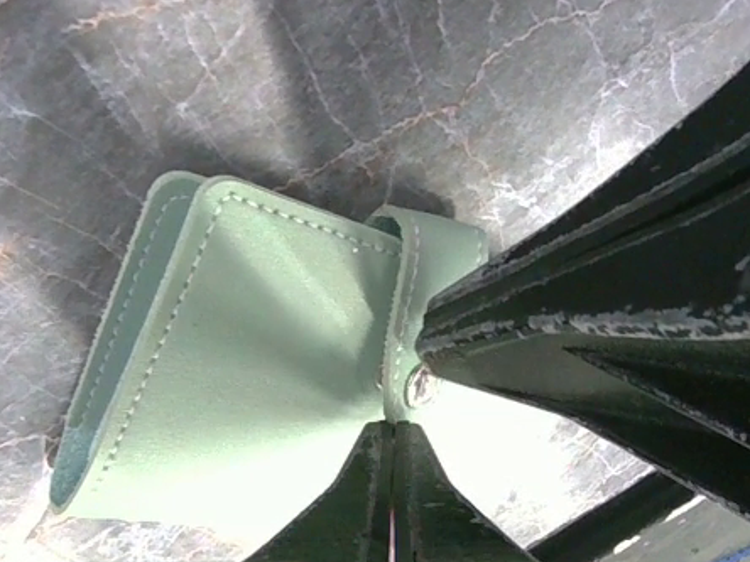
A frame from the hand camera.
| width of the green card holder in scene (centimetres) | 6 |
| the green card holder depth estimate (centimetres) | 14 |
